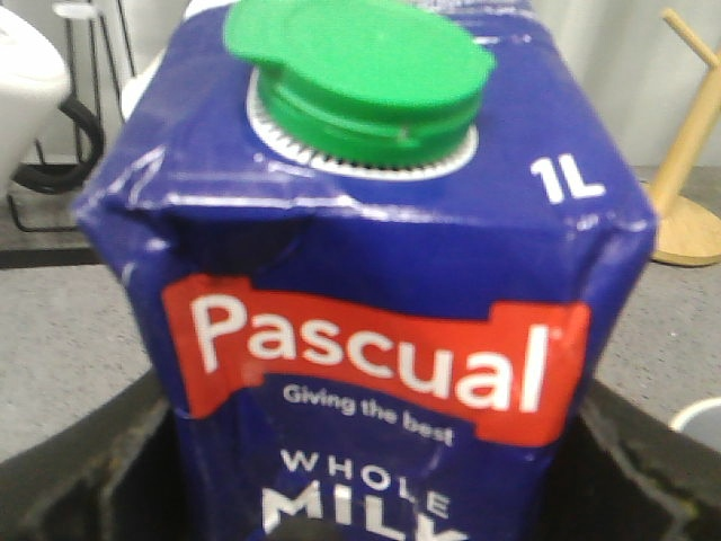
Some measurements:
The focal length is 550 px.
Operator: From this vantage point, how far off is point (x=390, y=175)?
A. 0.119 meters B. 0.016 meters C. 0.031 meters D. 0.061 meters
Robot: D
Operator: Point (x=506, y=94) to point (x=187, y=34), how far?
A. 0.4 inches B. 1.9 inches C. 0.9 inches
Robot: B
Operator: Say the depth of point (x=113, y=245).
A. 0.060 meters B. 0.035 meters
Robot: A
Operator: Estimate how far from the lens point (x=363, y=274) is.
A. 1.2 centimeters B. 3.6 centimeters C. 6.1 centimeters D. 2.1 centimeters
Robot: C
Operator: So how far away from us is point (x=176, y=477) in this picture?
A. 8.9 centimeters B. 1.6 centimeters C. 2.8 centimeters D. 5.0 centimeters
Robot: A
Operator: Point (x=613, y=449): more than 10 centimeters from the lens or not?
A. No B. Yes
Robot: A
